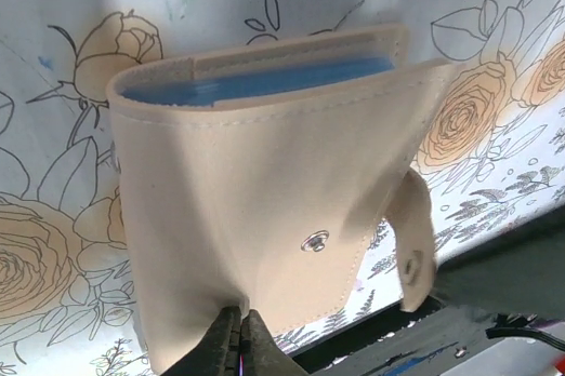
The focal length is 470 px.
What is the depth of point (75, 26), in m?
0.082
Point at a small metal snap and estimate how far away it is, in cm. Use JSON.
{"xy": [315, 242], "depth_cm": 13.4}
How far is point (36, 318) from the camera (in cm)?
12.8
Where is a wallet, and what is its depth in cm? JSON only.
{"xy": [267, 133], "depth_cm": 9.5}
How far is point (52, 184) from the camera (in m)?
0.102
